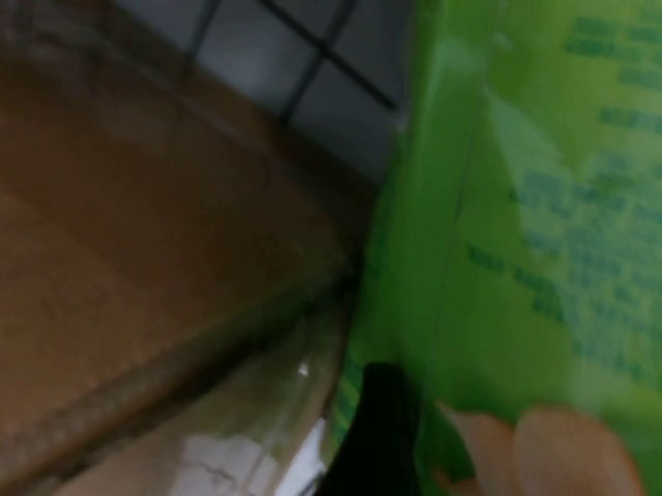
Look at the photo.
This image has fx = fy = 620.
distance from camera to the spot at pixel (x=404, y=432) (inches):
3
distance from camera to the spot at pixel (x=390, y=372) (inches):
4
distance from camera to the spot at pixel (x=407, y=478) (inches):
3
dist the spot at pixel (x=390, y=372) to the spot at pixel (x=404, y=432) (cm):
2
